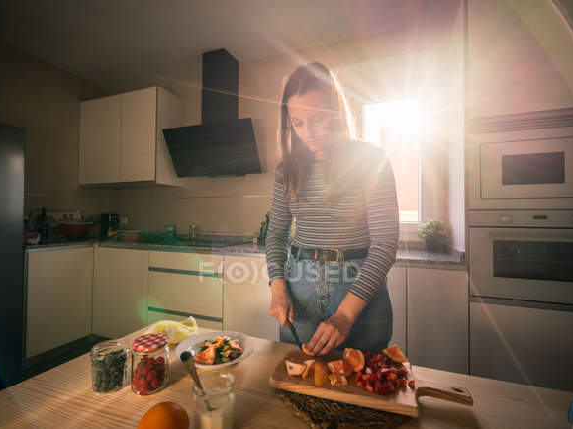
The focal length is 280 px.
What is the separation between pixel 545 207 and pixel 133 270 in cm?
282

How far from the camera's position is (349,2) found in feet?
6.45

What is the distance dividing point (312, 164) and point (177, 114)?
239 centimetres

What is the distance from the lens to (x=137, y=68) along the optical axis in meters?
2.88

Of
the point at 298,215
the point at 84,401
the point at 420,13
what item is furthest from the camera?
the point at 420,13

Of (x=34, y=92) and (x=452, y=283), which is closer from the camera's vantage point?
(x=452, y=283)

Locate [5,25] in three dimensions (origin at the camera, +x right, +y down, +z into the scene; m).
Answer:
(-2.27, -1.53, 2.18)

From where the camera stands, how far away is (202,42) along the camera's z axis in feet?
7.99

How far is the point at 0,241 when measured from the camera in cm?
172

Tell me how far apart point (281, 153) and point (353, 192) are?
1.05 feet

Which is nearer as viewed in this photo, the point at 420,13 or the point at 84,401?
the point at 84,401

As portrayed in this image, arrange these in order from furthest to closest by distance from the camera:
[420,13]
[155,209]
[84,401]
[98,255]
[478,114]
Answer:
[155,209] → [98,255] → [420,13] → [478,114] → [84,401]

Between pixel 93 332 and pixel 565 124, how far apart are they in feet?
12.0

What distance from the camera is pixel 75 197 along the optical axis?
293cm

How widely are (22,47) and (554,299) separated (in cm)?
433

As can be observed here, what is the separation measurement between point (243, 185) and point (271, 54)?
1.26 m

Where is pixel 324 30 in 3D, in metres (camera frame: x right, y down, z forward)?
(0.31, -1.51, 2.27)

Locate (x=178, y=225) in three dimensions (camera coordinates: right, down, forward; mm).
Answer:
(-1163, 122, 2946)

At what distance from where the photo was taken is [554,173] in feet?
4.65

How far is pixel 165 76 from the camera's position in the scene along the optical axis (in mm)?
2993

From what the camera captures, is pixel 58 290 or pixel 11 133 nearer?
pixel 11 133

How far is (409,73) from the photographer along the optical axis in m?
2.28

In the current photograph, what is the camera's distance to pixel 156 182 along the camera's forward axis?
2.65m
